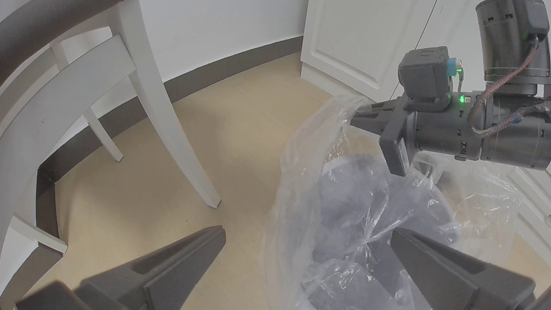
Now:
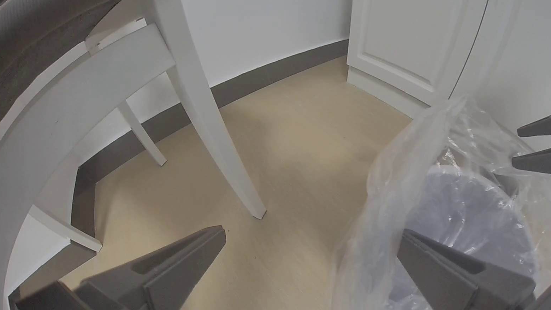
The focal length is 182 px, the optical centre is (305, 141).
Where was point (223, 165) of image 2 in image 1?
[177, 156]
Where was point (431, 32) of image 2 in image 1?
[378, 34]
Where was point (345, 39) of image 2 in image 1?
[301, 36]
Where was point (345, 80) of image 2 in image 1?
[299, 75]
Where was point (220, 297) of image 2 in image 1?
hidden
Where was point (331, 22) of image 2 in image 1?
[291, 18]
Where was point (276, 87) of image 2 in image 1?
[231, 81]
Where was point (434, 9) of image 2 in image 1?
[383, 13]
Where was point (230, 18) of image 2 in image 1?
[188, 12]
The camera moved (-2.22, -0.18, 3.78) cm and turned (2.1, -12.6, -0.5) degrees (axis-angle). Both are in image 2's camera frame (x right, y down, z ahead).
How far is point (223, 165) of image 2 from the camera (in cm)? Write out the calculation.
In image 1: (177, 156)
Lens distortion: too large to triangulate
Estimated depth ≈ 23.7 cm
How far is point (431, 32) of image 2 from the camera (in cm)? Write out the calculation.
In image 1: (378, 34)
Lens distortion: too large to triangulate
Estimated depth ≈ 38.8 cm
